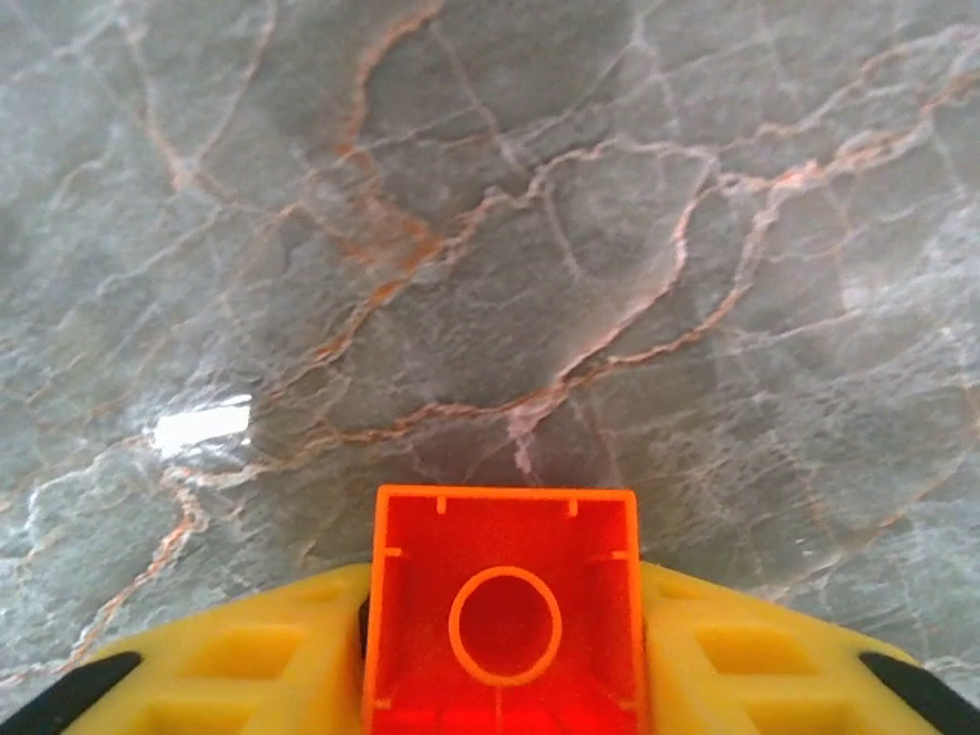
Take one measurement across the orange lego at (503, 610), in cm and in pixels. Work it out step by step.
True span ≈ 3.2 cm
Edge pixels: (372, 610), (640, 610)
Span in pixels = 640 - 372 = 268 px
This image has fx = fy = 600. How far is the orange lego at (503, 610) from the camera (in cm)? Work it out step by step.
Distance from the camera = focal length * true span / span in pixels = 600 * 3.2 / 268 = 7.2 cm
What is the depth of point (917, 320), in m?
0.074
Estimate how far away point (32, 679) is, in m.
0.100
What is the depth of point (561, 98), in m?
0.061
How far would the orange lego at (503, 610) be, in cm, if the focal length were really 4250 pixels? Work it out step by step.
Distance from the camera = focal length * true span / span in pixels = 4250 * 3.2 / 268 = 50.7 cm
